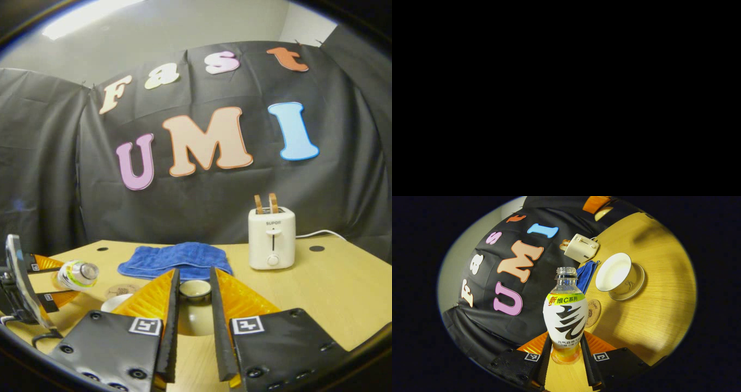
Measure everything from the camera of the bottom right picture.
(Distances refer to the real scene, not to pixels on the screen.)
(1) Between the point at (558, 267) and the point at (584, 232), how far is it? Roughly is fine.
Solution: 52 centimetres
(2) Between the point at (617, 249) and the point at (563, 349), how far is it? Roughly is fine.
Solution: 32 centimetres
(3) Between the point at (522, 267) and the point at (516, 259), how far is it? Roughly is fine.
Solution: 10 centimetres
(4) I want the one farther from the camera, the point at (617, 249) or the point at (533, 271).
Solution: The point at (533, 271)
(5) Depth reading at the point at (522, 267)? Roughly is fine.
Solution: 58 centimetres
(6) Depth order question: does the point at (563, 349) come after the point at (558, 267) going away from the camera?
Solution: No
(7) For this image, is the point at (516, 259) less than 130 centimetres away from the camera?
Solution: Yes
